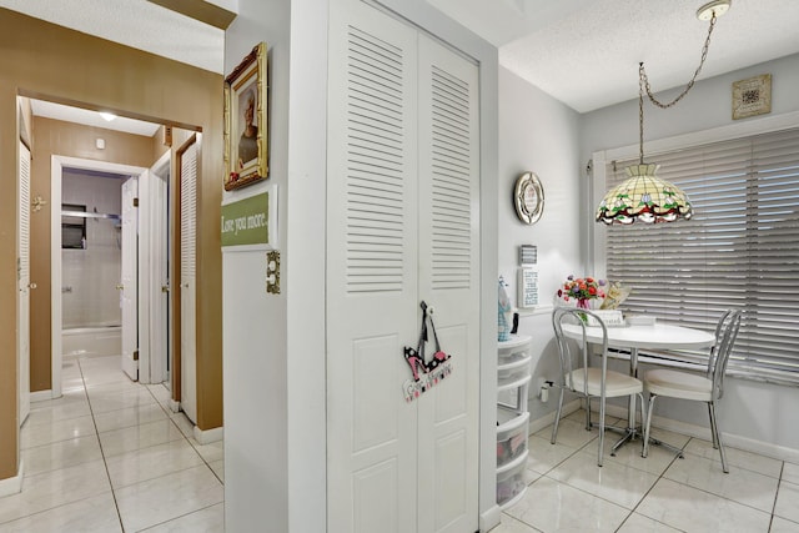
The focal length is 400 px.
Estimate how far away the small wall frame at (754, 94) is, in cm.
286.5
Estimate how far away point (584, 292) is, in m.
3.143
